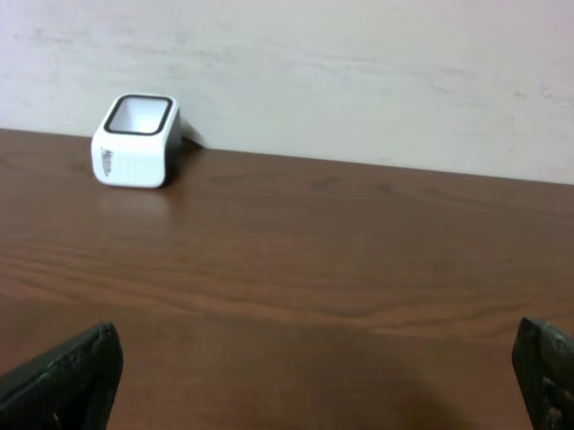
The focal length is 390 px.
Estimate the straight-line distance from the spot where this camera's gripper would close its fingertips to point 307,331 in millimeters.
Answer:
225

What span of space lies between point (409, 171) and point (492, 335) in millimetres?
319

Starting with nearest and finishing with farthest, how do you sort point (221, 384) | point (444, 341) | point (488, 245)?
1. point (221, 384)
2. point (444, 341)
3. point (488, 245)

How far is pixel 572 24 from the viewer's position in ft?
1.53

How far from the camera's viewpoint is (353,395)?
0.26 m

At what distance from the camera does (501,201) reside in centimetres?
51.6

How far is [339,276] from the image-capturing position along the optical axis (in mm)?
370

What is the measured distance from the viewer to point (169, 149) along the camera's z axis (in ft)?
1.63

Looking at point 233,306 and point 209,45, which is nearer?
point 233,306

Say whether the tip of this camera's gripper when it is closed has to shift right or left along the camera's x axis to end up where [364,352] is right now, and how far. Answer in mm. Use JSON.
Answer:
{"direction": "right", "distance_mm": 54}

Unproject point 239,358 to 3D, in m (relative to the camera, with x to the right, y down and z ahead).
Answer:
(-0.034, 0.106, 0.287)

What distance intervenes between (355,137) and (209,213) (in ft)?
0.83

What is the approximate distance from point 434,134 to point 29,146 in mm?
593

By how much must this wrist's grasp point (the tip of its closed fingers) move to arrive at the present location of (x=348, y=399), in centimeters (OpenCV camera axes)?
(3.7, 9.2, 16.8)

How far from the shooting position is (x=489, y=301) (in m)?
0.35

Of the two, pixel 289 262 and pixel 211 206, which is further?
pixel 211 206

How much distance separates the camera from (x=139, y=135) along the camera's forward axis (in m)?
0.47

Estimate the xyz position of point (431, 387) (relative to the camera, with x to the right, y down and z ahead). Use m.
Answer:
(0.104, 0.124, 0.271)

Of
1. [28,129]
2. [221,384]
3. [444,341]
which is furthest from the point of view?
[28,129]

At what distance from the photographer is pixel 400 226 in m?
0.45

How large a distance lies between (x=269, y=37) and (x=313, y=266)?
0.33 m

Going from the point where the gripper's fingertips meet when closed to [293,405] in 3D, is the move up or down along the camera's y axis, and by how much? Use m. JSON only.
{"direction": "down", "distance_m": 0.092}

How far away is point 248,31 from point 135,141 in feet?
0.69

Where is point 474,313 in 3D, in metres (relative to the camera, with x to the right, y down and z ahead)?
(0.167, 0.088, 0.334)

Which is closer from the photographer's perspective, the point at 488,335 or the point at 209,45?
the point at 488,335

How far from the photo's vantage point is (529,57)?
0.49 m

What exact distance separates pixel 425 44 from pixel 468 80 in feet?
0.26
